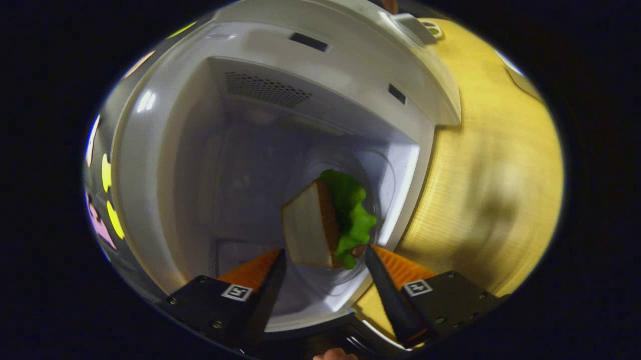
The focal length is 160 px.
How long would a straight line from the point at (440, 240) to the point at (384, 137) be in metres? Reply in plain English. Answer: The Euclidean distance from the point at (440, 240) to the point at (384, 137) measures 0.134 metres.
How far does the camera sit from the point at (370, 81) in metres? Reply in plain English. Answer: Relative to the camera, the point at (370, 81) sits at a depth of 0.079 metres.
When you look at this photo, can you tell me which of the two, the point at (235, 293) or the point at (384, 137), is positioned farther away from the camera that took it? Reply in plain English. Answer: Between the point at (235, 293) and the point at (384, 137), the object deeper in the scene is the point at (384, 137).
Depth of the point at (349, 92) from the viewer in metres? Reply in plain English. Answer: The camera is separated from the point at (349, 92) by 0.079 metres.
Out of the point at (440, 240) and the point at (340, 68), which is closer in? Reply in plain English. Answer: Of the point at (440, 240) and the point at (340, 68), the shallower in depth is the point at (340, 68).
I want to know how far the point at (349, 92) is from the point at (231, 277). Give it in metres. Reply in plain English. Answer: Taking depth into account, the point at (349, 92) and the point at (231, 277) are 0.157 metres apart.
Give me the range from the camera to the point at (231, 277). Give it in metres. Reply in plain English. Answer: The point at (231, 277) sits 0.080 metres from the camera.
